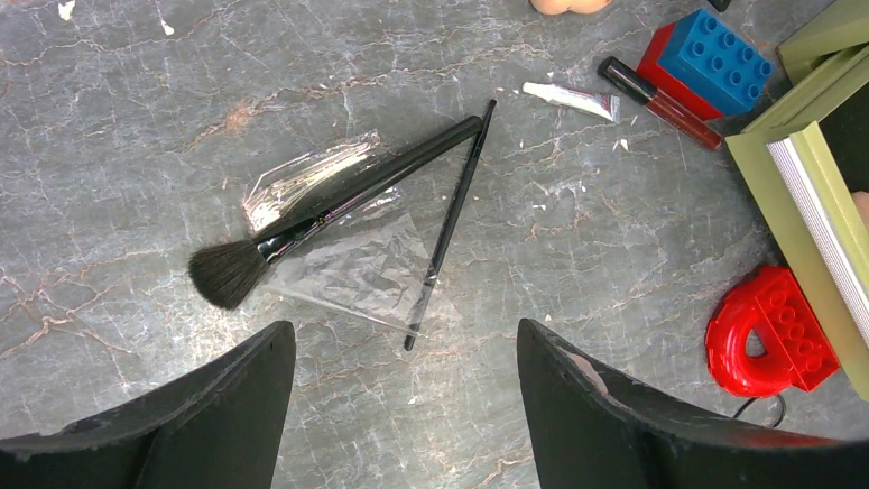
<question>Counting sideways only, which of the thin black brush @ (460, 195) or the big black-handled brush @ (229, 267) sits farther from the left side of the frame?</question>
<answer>the thin black brush</answer>
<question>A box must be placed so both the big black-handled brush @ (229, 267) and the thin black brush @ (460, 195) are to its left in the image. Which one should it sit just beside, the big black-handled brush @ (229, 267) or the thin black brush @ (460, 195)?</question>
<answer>the thin black brush</answer>
